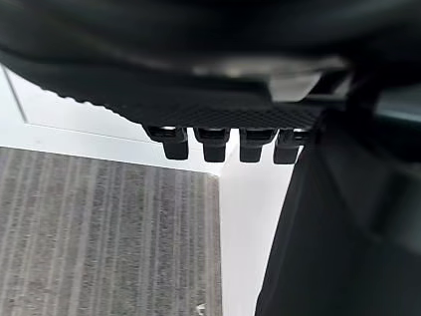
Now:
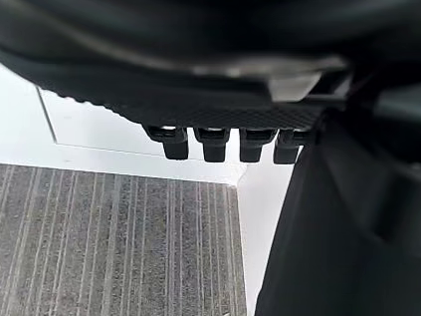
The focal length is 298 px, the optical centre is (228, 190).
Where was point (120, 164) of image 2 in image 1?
[97, 148]
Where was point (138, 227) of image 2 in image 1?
[114, 214]
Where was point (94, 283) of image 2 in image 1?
[64, 269]
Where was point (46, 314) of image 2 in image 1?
[12, 299]
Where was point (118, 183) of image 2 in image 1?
[95, 168]
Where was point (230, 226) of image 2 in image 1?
[210, 216]
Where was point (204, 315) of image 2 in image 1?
[178, 305]
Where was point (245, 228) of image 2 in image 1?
[224, 219]
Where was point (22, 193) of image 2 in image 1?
out of view
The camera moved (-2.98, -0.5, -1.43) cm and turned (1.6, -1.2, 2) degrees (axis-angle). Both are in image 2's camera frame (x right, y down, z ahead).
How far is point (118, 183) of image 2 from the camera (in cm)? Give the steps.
Match in image 1: (95, 168)
Lens distortion: small
Corrected for the turn = (95, 168) rotated by (-1.6, 1.2, -2) degrees = (102, 181)
Disparity in x = 102 - 118 = -16 px
Pixels from centre = 102 - 228 = -126 px
Depth = (focal length × move right - pixels from centre × move ahead) / disparity = (298 × (-2.98) - (-126) × (-1.43)) / (-16) = (-888.04 - 180.18) / (-16) = -1068.22 / (-16) = 66.8 cm
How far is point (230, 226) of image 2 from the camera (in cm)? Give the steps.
Match in image 1: (210, 216)
Lens distortion: small
Corrected for the turn = (210, 216) rotated by (-1.6, 1.2, -2) degrees = (217, 225)
Disparity in x = 217 - 230 = -13 px
Pixels from centre = 217 - 228 = -11 px
Depth = (focal length × move right - pixels from centre × move ahead) / disparity = (298 × (-2.98) - (-11) × (-1.43)) / (-13) = (-888.04 - 15.73) / (-13) = -903.77 / (-13) = 69.5 cm
